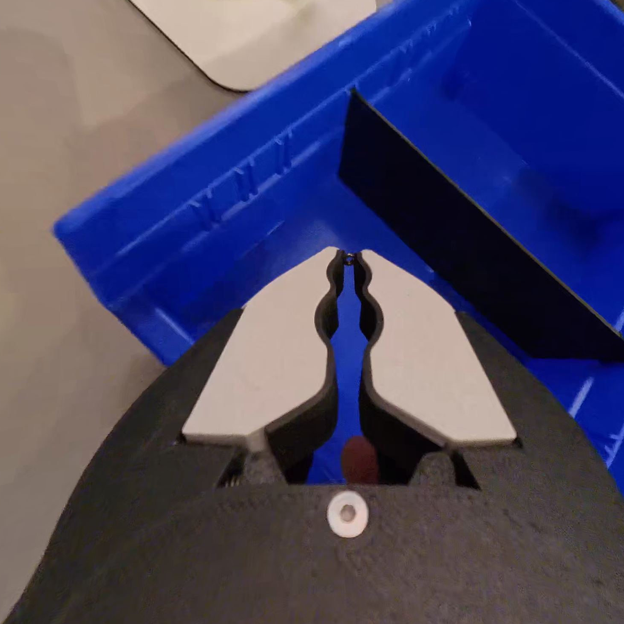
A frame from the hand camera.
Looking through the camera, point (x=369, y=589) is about 4.7 cm away.
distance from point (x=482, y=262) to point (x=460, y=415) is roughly 14.1 cm
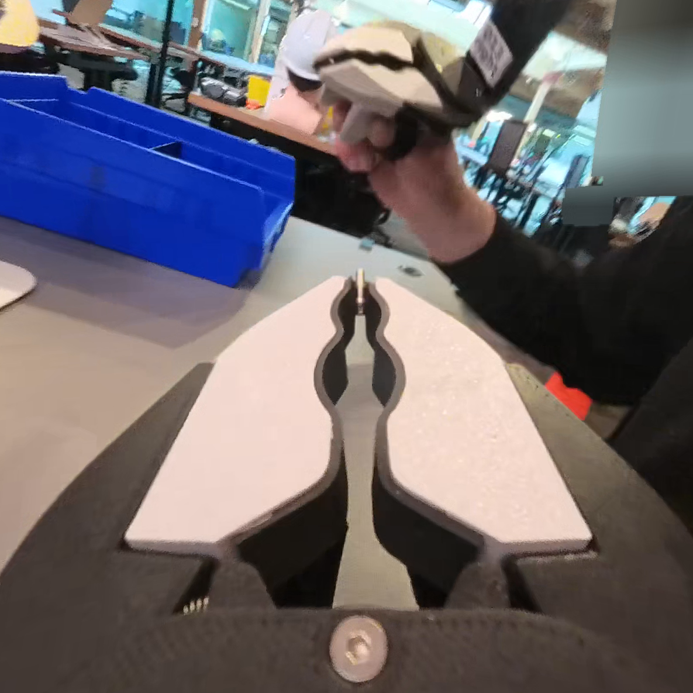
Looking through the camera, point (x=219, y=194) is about 39.5 cm away.
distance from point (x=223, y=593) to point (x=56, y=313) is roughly 33.6 cm
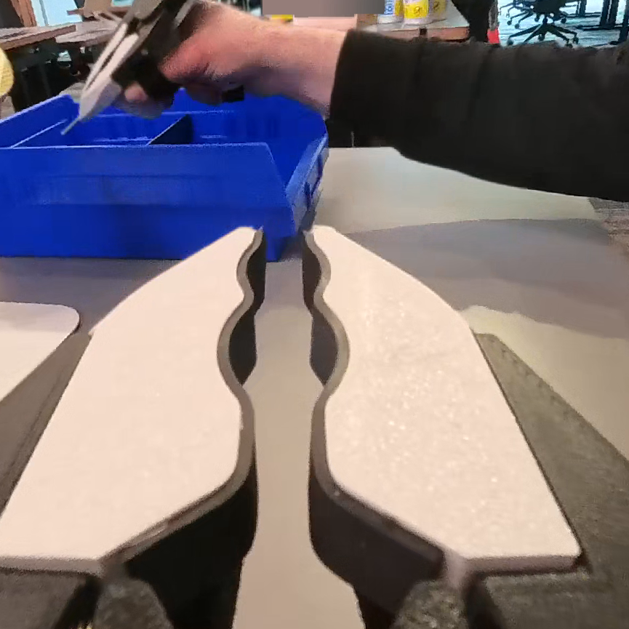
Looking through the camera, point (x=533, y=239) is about 48.8 cm away.
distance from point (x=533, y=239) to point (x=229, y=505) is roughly 46.7 cm
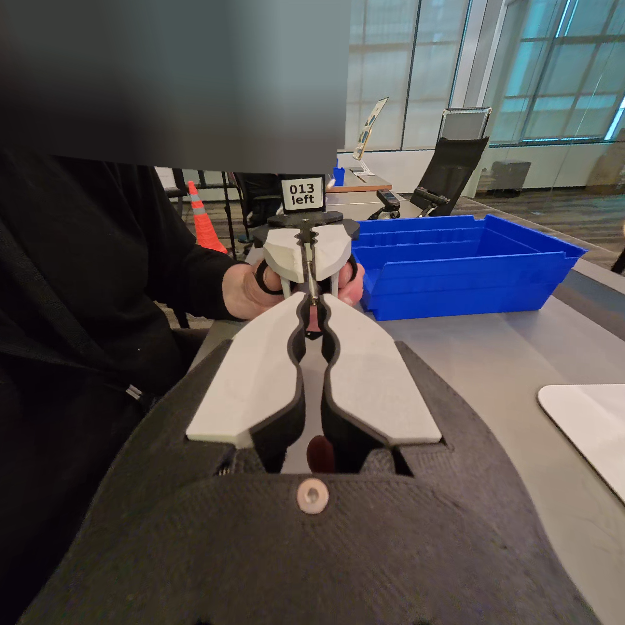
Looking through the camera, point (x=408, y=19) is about 376.9 cm away.
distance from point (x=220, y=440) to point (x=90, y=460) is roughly 22.3 cm
